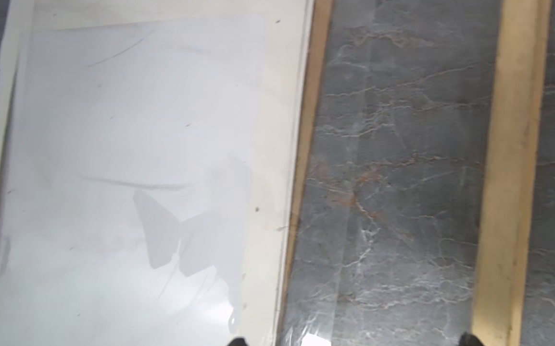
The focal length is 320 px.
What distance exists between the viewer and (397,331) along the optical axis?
6.11 inches

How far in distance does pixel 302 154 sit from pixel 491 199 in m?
0.101

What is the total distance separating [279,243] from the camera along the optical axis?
0.629 ft

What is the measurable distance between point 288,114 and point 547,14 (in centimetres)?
13.7

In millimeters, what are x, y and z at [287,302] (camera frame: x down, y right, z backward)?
(69, 8, -189)

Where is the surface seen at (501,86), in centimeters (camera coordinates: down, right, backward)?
(-3.4, 9.4, -12.0)

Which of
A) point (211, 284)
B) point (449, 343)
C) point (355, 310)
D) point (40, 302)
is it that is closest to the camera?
point (449, 343)

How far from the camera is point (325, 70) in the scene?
0.183 m

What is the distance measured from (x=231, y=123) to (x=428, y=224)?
131 mm

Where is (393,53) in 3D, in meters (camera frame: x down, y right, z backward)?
(-0.059, 0.062, -0.163)

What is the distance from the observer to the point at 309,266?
183mm

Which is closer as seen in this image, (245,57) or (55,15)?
(245,57)

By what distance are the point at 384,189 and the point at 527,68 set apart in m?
0.082

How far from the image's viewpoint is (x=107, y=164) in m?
0.274

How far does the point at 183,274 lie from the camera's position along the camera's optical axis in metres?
0.229

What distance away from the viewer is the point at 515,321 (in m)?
0.121

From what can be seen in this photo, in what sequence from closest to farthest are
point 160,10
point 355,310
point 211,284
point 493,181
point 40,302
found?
point 493,181 < point 355,310 < point 211,284 < point 160,10 < point 40,302

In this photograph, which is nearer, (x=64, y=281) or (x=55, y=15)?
(x=64, y=281)

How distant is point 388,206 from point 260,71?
10.8cm

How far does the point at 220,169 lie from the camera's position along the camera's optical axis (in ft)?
0.711

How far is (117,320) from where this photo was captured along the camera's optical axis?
26.0cm

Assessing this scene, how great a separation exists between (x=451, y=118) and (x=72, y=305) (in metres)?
0.296

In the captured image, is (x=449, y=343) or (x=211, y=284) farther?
(x=211, y=284)
